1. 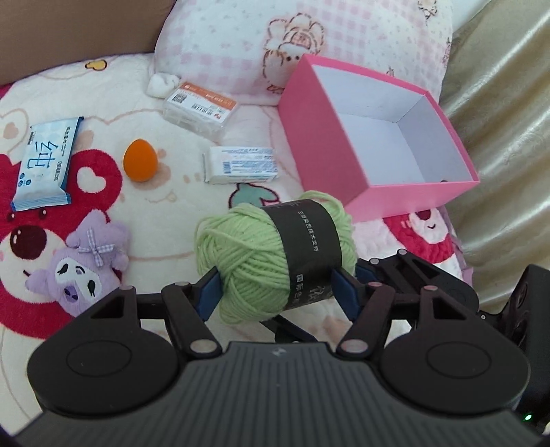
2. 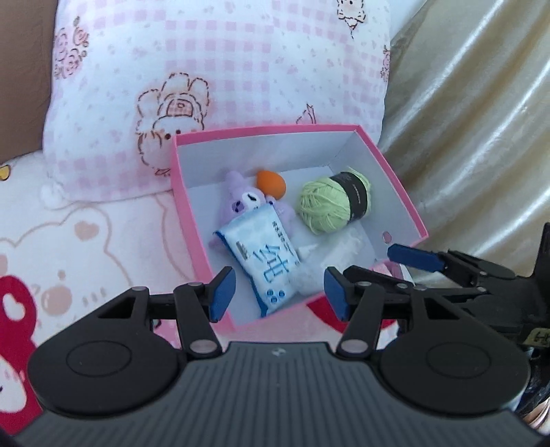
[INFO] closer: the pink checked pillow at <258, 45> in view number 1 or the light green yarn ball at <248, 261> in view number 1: The light green yarn ball
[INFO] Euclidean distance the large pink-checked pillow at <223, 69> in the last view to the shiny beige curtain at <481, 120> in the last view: 57 cm
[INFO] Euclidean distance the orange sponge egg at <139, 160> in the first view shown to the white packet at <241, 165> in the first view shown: 11 cm
